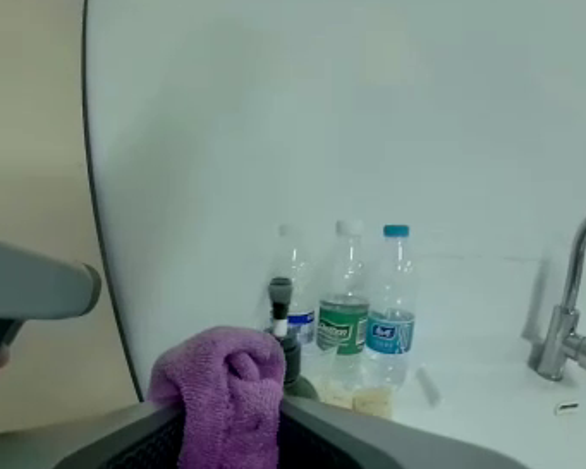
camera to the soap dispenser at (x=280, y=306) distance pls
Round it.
~14 centimetres
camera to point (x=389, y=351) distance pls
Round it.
~31 centimetres
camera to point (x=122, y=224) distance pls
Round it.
~49 centimetres
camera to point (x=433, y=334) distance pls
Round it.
~39 centimetres
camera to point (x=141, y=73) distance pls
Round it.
~47 centimetres
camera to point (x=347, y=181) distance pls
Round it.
~42 centimetres
